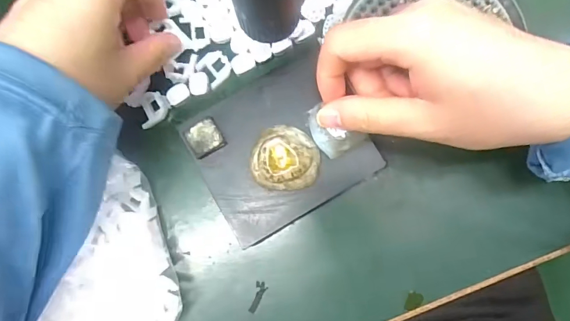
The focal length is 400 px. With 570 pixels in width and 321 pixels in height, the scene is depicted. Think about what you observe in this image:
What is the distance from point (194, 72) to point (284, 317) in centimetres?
17.9

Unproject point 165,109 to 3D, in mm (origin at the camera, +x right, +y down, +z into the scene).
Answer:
(-83, -35, 275)

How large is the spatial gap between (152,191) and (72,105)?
10.3cm

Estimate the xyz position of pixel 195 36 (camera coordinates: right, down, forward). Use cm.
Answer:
(-6.3, -8.8, 28.1)

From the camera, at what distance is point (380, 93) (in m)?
0.24

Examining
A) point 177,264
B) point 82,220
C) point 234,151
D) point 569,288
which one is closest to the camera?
point 82,220

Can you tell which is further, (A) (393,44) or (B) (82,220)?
(B) (82,220)

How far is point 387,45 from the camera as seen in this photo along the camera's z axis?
19.4cm

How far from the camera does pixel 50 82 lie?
179mm

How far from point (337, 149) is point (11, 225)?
0.17m

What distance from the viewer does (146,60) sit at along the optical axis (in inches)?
9.28

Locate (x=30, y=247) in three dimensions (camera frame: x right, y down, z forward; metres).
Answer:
(-0.125, 0.043, 0.194)

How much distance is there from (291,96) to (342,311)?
14.5 centimetres

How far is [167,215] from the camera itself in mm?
279

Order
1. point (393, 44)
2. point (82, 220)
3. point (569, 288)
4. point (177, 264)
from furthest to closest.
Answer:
point (569, 288) → point (177, 264) → point (82, 220) → point (393, 44)

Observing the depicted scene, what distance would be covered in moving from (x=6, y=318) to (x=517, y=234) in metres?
0.30

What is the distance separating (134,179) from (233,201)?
0.07 meters

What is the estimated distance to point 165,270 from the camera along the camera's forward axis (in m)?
0.26

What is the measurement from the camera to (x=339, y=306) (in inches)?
10.31

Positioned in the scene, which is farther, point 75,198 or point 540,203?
point 540,203

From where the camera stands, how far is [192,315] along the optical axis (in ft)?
0.89

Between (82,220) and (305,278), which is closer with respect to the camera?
(82,220)

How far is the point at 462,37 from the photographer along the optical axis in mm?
178
